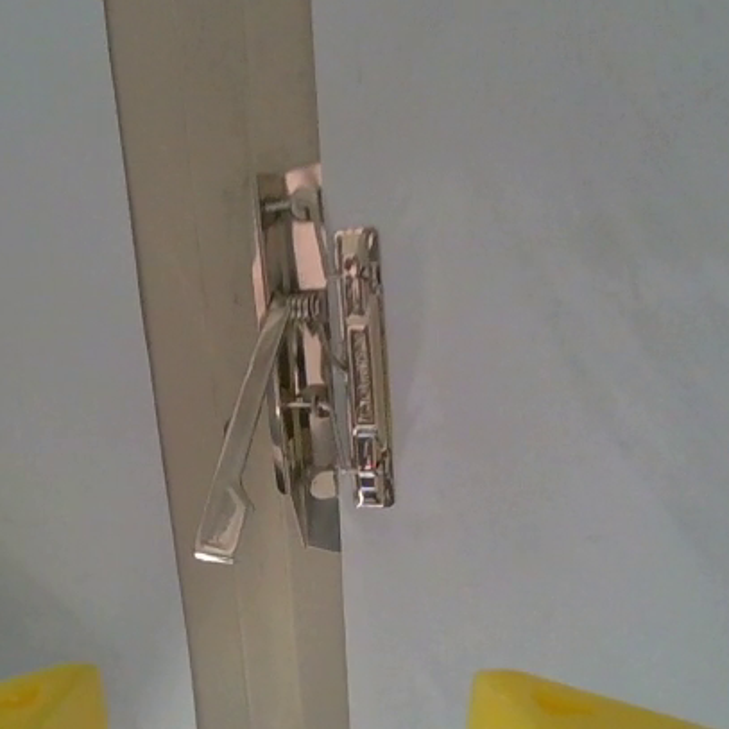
Q1. Treating the picture as a map oriented with south at the top, which is further south: the white files at pixel column 572, row 265 or the metal clip at pixel column 341, row 378?
A1. the white files

Q2. If the white files at pixel column 572, row 265 stays put and the metal clip at pixel column 341, row 378 is nudged so they touch, which way is the metal clip at pixel column 341, row 378 nudged, right or left, as the camera sees it?
A2. right

Q3. Suppose the image is mirrored top-to-bottom; is the metal clip at pixel column 341, row 378 then positioned lower in it than the white files at pixel column 572, row 265?
A3. no

Q4. If I nudge the white files at pixel column 572, row 265 horizontally to increase its separation from the gripper, does it move left or right?
A4. right

